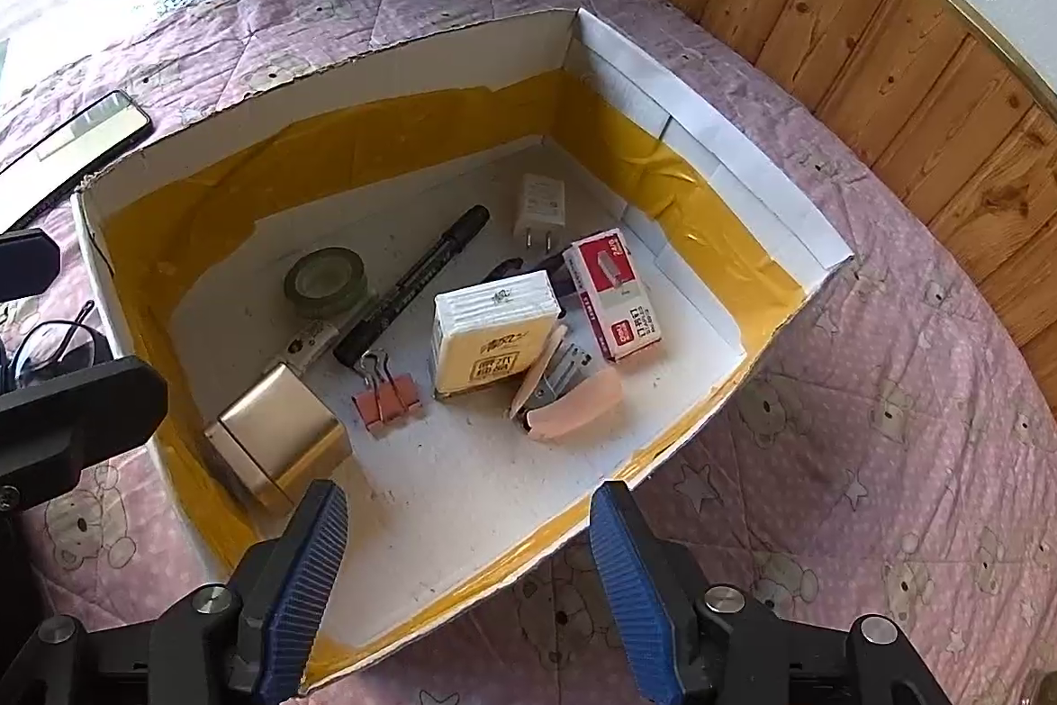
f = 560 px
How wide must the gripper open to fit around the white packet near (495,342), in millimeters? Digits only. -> 58
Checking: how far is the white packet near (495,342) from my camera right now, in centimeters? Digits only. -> 24.9
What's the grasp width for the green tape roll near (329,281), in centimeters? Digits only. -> 4.7
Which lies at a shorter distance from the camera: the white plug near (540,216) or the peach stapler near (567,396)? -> peach stapler
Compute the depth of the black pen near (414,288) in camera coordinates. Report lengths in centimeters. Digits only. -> 31.2
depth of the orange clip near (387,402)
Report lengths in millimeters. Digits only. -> 285
